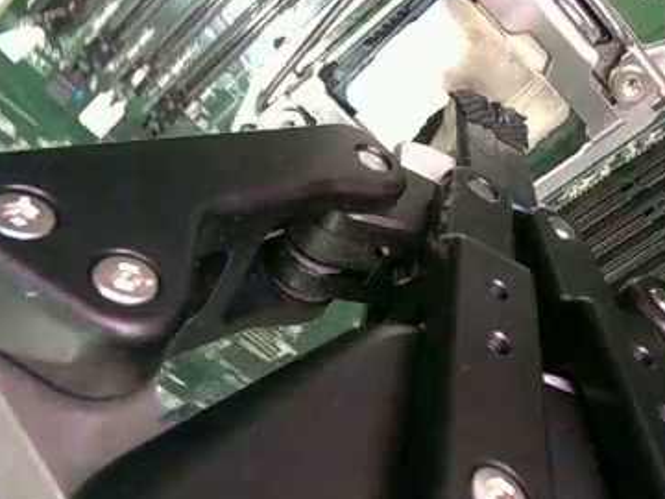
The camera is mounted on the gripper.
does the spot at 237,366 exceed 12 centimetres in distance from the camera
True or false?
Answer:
True.
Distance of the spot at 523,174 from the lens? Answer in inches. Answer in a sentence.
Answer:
Seen from the camera, the spot at 523,174 lies at a depth of 5.5 inches.
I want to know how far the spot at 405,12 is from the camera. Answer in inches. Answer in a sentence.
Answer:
The spot at 405,12 is at a depth of 6.5 inches.
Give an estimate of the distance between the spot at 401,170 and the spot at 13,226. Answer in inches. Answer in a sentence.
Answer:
The direct distance between the spot at 401,170 and the spot at 13,226 works out to 2.4 inches.
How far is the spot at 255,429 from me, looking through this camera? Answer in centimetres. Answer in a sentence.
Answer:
Seen from the camera, the spot at 255,429 lies at a depth of 6.8 centimetres.
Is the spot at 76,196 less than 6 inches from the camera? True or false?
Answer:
True.
